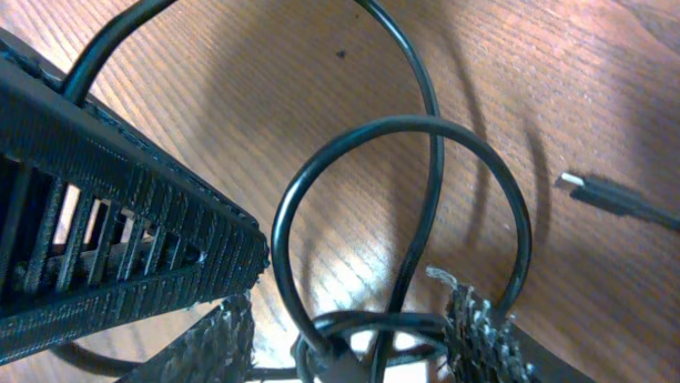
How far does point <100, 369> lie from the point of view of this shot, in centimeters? Approx. 19.4 centimetres
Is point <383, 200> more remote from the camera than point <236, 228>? Yep
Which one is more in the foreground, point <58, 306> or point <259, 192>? Point <58, 306>
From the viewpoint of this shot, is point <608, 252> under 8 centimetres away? Nope
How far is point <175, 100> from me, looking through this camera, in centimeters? Approx. 21.4 centimetres
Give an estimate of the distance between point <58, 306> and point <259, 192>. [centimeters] Approx. 11.7 centimetres
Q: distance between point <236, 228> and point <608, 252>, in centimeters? Approx. 12.7 centimetres
